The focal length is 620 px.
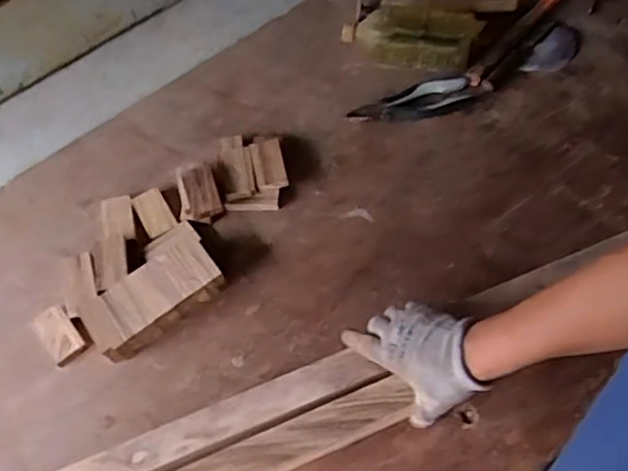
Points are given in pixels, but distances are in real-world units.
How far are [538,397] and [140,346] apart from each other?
507 mm

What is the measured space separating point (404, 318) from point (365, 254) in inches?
6.92

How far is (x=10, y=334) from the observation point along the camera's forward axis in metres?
0.86

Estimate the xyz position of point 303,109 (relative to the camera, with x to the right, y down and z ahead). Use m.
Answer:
(-0.016, -0.200, 0.989)

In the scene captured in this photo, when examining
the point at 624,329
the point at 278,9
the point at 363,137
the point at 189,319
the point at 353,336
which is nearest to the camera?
the point at 624,329

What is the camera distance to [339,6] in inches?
43.82

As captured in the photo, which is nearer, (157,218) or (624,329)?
(624,329)

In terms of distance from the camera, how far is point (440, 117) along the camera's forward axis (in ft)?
3.14

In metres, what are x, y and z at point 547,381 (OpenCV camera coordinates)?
(0.279, 0.175, 0.744)

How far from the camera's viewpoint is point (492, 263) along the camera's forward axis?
0.83 m

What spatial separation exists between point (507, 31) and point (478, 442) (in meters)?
0.65

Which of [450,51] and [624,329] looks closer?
[624,329]

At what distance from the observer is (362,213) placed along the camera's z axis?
0.90 metres

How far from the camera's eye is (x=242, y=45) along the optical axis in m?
1.08

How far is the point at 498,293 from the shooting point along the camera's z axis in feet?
2.49

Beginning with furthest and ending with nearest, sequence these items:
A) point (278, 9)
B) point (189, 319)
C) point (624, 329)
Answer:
point (278, 9), point (189, 319), point (624, 329)

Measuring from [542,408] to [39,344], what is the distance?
652mm

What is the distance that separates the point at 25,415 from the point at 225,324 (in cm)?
27.8

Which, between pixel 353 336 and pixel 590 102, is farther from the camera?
pixel 590 102

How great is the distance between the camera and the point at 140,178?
980 mm

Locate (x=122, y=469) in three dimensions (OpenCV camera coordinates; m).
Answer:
(-0.219, 0.268, 0.714)

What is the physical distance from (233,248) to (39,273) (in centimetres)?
28.3

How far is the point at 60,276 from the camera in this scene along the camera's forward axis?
2.879 feet
